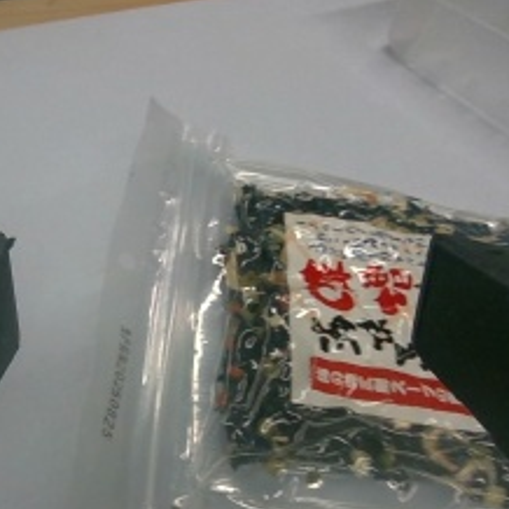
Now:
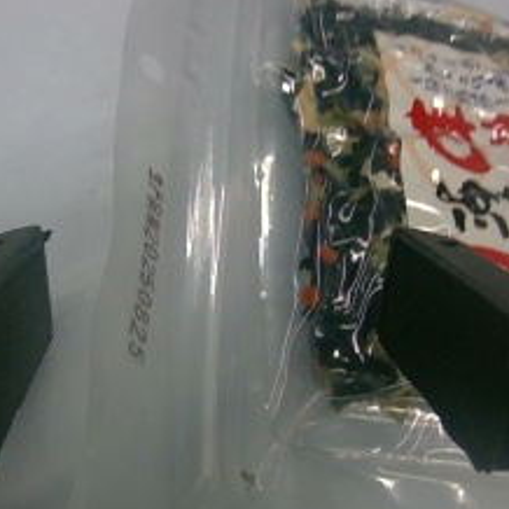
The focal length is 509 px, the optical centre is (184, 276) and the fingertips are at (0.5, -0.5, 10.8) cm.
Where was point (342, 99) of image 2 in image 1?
[255, 265]
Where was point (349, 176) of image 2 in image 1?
[254, 318]
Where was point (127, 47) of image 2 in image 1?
[112, 247]
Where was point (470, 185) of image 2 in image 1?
[338, 319]
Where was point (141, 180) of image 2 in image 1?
[115, 333]
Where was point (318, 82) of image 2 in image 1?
[240, 254]
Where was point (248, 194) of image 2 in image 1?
[187, 335]
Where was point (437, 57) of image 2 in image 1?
[328, 227]
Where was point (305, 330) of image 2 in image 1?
[217, 421]
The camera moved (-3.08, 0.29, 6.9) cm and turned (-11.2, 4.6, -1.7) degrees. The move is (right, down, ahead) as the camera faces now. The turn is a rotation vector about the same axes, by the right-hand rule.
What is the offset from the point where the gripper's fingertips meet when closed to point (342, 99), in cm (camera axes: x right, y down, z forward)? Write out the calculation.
Same point in image 1: (255, 265)
Lens distortion: small
Corrected for the turn = (255, 265) rotated by (11.2, -4.6, 1.7) degrees = (217, 166)
Shift in x = 217 − 342 = -125 px
Pixels from centre = 217 − 184 = 33 px
Depth = (focal length × move right − pixels from centre × move ahead) / shift = (509 × (-3.08) − 33 × 6.9) / (-125) = (-1567.72 − 227.7) / (-125) = -1795.42 / (-125) = 14.4 cm
Right of the camera = (x − centre x) × depth / focal length = (342 − 184) × 14.4 / 509 = 4.5 cm
Down from the camera = (y − centre y) × depth / focal length = (99 − 276) × 14.4 / 509 = -5.0 cm
Offset = (right, down, depth) − fingertips = (4.5, -5.0, 14.4) − (0.5, -0.5, 10.8) = (4.0, -4.5, 3.6) cm
If I closed now, would that point be between the fingertips? no
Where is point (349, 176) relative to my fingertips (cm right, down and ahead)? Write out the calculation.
Same point in image 1: (254, 318)
Lens distortion: small
Corrected for the turn = (254, 318) rotated by (11.2, -4.6, 1.7) degrees = (213, 220)
Shift in x = 213 − 349 = -136 px
Pixels from centre = 213 − 184 = 29 px
Depth = (focal length × move right − pixels from centre × move ahead) / shift = (509 × (-3.08) − 29 × 6.9) / (-136) = (-1567.72 − 200.1) / (-136) = -1767.82 / (-136) = 13.0 cm
Right of the camera = (x − centre x) × depth / focal length = (349 − 184) × 13.0 / 509 = 4.2 cm
Down from the camera = (y − centre y) × depth / focal length = (176 − 276) × 13.0 / 509 = -2.6 cm
Offset = (right, down, depth) − fingertips = (4.2, -2.6, 13.0) − (0.5, -0.5, 10.8) = (3.7, -2.1, 2.2) cm
If I closed now, would that point be between the fingertips? no
